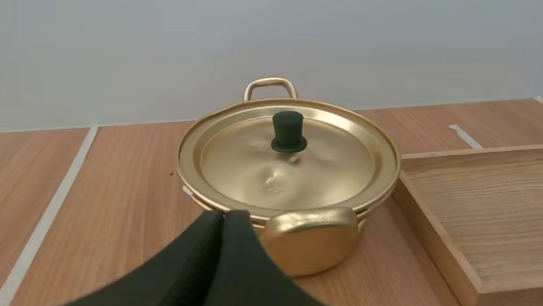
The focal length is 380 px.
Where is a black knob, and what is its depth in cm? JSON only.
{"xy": [289, 140], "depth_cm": 29.0}
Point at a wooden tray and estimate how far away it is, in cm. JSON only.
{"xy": [488, 211], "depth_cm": 32.8}
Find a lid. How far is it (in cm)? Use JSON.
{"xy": [270, 158], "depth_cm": 28.6}
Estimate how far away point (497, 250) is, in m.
0.291
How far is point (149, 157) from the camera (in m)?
0.436
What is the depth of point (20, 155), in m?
0.449
